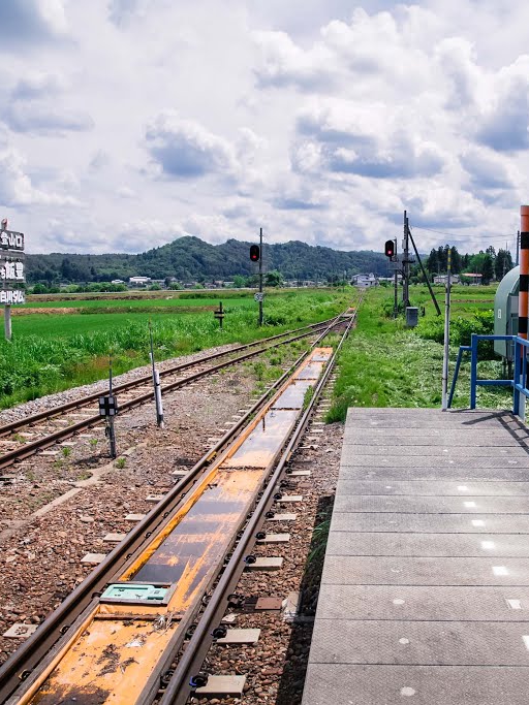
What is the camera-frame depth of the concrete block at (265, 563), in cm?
618.4
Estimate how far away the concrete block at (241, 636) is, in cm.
493.8
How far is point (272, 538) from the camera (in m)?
6.812
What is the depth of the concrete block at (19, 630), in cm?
512.1
